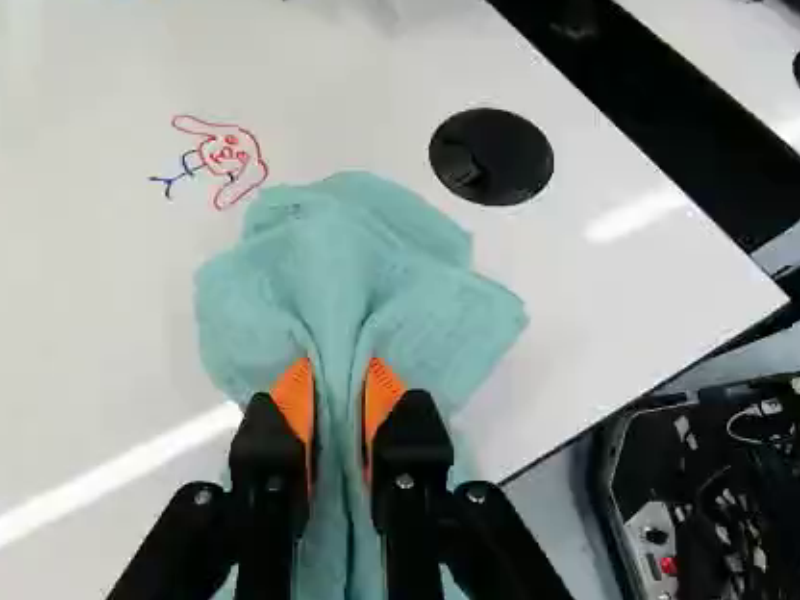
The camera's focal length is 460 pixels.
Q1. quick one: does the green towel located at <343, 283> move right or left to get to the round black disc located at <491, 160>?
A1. Right

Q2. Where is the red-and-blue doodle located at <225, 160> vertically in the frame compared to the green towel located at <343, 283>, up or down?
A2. Up

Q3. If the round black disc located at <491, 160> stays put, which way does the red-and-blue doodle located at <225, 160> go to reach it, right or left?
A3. Right

